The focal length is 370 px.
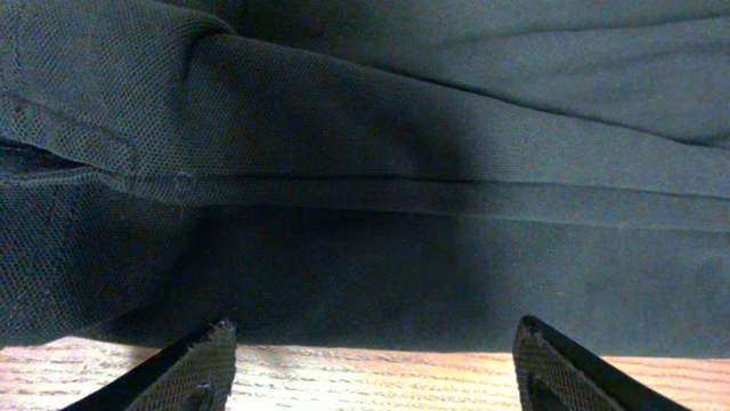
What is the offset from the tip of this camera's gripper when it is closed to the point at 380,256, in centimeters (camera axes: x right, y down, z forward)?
(0.5, -1.6, 3.5)

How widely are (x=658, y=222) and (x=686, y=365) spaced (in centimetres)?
7.1

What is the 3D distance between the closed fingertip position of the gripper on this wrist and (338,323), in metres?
0.029

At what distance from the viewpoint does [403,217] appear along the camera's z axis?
0.445ft

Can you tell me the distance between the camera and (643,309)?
0.161 m

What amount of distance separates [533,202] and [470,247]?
0.031m

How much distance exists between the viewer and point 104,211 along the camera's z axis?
96 millimetres

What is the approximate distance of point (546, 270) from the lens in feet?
0.484

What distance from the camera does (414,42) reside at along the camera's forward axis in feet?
0.453

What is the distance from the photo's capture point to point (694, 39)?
0.174m

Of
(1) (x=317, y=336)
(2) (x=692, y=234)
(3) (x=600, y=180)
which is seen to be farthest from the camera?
(2) (x=692, y=234)

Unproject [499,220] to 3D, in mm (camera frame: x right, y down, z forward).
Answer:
(51, 6, 145)

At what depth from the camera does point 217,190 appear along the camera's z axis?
10.3 centimetres

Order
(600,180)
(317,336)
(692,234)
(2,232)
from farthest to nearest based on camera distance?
(692,234) → (600,180) → (317,336) → (2,232)

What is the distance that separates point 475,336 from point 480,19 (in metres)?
0.121

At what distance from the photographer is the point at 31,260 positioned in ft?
0.277

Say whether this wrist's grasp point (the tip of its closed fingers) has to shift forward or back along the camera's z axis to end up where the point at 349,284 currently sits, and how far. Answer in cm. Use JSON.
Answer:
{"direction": "forward", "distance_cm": 3.0}

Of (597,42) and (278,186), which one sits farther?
(597,42)

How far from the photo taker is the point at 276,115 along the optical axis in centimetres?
10.7

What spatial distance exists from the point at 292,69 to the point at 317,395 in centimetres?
10.2

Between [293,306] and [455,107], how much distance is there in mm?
86

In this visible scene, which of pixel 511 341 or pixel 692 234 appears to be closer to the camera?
pixel 511 341

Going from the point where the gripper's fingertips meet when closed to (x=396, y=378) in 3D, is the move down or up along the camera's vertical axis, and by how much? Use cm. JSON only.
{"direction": "down", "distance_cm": 2.6}

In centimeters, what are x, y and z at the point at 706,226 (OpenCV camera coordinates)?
(15.9, 1.0, 17.2)

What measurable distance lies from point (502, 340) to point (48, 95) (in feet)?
0.501

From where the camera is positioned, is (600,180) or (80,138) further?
(600,180)

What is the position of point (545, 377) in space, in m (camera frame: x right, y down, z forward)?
(0.039, 0.037, 0.080)
